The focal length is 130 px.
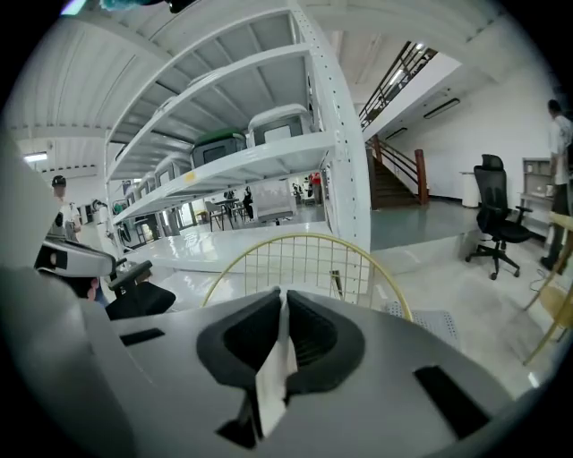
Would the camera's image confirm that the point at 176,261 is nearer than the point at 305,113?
No

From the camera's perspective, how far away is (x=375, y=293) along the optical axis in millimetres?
938

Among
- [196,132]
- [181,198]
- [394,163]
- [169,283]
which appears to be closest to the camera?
[196,132]

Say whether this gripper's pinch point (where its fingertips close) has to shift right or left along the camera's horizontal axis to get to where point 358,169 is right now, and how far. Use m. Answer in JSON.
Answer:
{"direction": "right", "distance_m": 0.235}

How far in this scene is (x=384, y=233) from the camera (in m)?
1.38

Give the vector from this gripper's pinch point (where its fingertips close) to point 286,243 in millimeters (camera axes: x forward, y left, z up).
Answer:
(602, -8, -23)

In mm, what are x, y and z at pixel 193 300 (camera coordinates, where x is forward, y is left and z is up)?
(966, 796, -613)

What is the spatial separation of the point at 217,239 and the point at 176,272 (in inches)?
46.38

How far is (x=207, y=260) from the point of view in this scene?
23.39 inches

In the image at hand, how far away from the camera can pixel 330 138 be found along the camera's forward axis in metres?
0.36

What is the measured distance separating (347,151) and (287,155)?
0.640ft

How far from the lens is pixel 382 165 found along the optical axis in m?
3.81

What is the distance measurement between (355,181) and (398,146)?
19.398 feet

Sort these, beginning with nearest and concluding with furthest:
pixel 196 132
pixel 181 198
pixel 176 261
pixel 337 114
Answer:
pixel 337 114
pixel 176 261
pixel 196 132
pixel 181 198

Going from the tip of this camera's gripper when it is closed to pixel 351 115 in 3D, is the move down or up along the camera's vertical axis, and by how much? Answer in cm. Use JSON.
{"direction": "up", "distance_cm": 41.4}

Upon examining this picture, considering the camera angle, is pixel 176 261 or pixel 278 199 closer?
pixel 176 261

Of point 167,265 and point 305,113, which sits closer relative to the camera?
point 305,113

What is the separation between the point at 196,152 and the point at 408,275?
190.0 cm

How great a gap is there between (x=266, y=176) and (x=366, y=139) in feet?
19.57

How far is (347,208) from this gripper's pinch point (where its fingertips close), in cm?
39.4

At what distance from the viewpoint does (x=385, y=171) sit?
3598mm

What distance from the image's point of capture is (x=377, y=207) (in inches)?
105.84

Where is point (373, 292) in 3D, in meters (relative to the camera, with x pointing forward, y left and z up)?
(0.963, -0.736, -0.526)

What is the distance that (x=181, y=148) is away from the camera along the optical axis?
3.010 feet

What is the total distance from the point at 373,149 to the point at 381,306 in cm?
587.3

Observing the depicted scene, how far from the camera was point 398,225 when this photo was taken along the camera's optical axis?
1.51 m

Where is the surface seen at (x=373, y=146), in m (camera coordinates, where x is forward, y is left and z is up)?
(4.317, -3.464, 3.285)
